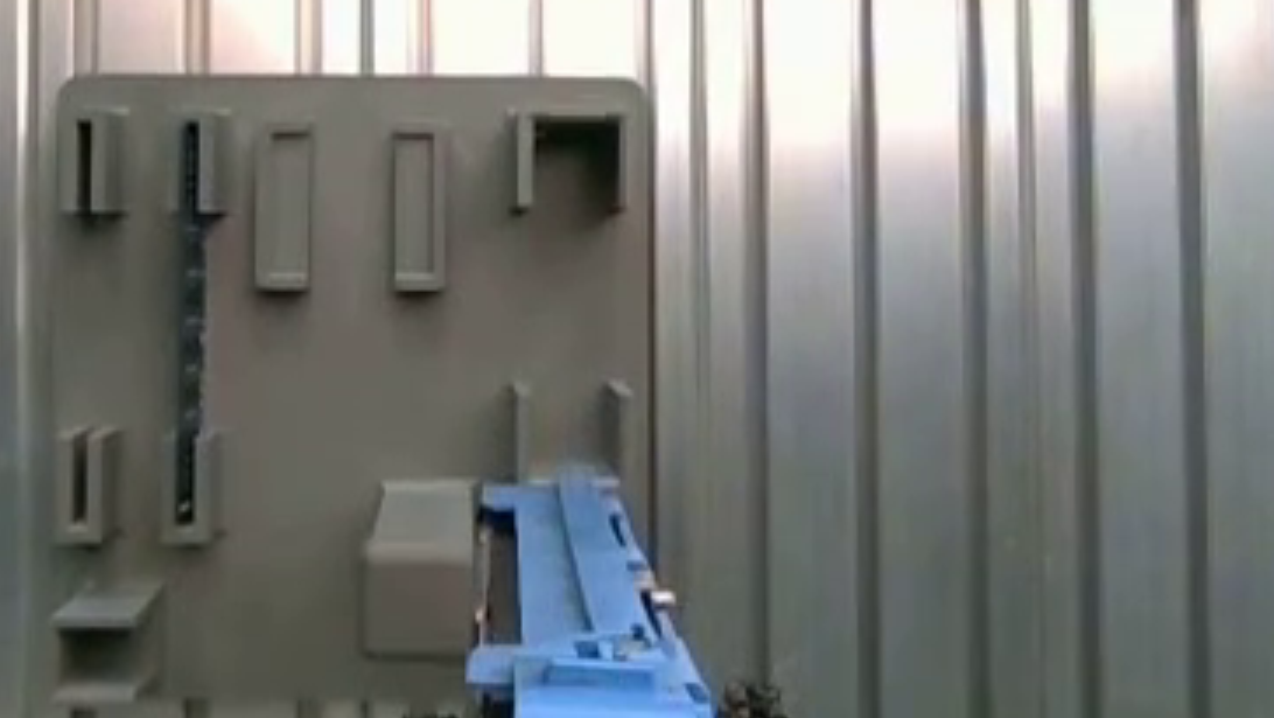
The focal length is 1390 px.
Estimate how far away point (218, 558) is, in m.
0.477
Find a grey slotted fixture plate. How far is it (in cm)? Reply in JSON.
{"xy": [428, 246], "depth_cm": 47.4}
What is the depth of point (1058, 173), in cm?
49.5
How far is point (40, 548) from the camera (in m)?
0.483
